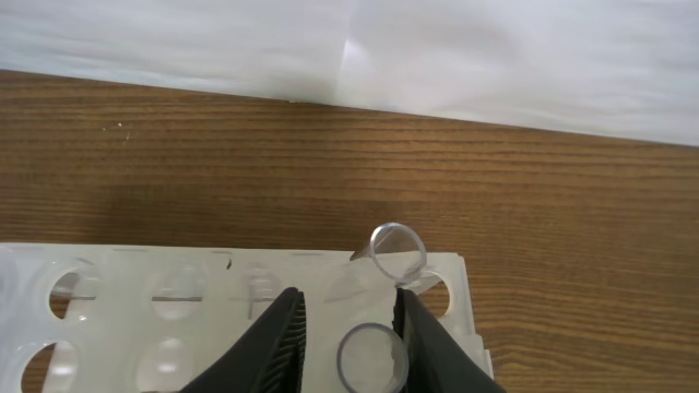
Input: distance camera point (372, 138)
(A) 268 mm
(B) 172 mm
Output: A
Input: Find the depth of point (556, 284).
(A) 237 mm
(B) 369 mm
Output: A
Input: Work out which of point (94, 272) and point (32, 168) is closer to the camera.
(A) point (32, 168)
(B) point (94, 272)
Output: B
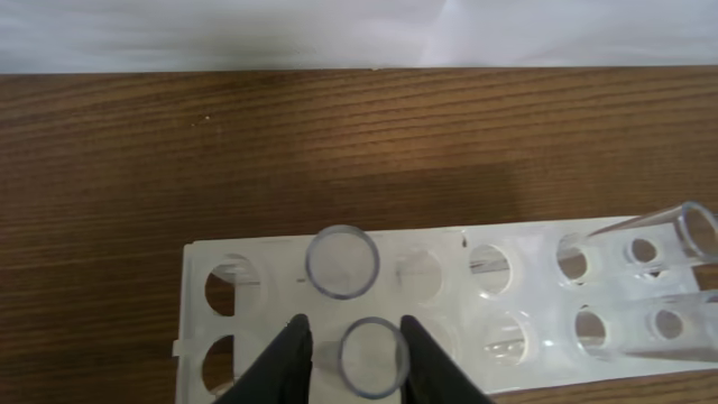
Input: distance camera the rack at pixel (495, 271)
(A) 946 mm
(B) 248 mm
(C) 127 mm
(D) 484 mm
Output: C
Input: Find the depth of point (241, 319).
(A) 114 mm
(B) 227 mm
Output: A
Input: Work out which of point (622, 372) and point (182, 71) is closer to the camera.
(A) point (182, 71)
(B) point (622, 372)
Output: B
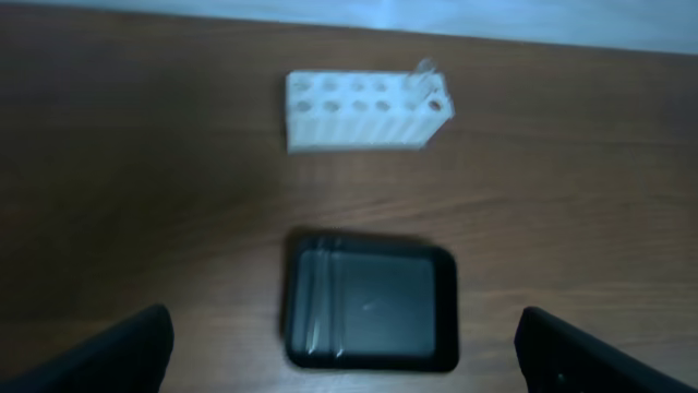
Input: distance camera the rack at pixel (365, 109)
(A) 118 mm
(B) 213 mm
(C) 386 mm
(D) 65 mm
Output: C
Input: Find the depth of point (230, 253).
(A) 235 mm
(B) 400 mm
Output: B
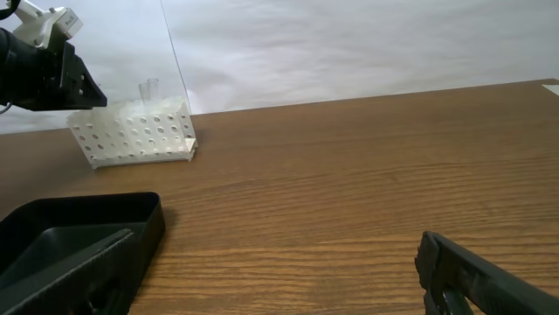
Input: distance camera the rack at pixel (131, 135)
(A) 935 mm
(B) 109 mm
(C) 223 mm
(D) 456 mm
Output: D
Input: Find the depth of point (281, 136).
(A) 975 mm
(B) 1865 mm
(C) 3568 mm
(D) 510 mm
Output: D
